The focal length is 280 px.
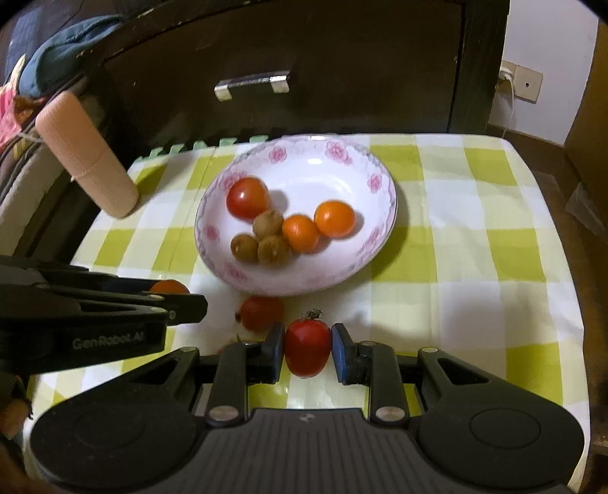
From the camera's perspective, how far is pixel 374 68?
0.779 feet

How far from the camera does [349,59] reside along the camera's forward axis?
234mm

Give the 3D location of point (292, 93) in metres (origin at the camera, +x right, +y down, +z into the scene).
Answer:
(-0.015, -0.197, 0.285)

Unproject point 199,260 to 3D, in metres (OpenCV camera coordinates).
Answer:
(-0.105, -0.003, 0.267)

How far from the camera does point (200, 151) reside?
354 mm

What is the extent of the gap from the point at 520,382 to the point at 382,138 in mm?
288

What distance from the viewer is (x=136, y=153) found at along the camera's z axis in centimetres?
40.2

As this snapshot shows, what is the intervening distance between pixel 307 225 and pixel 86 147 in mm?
264

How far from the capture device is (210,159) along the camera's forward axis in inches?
13.41

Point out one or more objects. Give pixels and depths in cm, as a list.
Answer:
- red tomato (308,348): 13.0 cm
- beige ribbed roll (89,156): 23.3 cm
- bowl (380,243): 20.0 cm
- metal handle (254,80): 26.1 cm

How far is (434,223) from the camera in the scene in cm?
23.9

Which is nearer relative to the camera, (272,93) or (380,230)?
(380,230)

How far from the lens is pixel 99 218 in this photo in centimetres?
33.4

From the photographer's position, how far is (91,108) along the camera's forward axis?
0.311m

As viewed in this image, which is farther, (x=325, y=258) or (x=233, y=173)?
(x=233, y=173)

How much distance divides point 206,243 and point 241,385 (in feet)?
0.629

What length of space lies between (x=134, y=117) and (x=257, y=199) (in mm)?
293

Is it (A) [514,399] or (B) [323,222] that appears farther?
(B) [323,222]
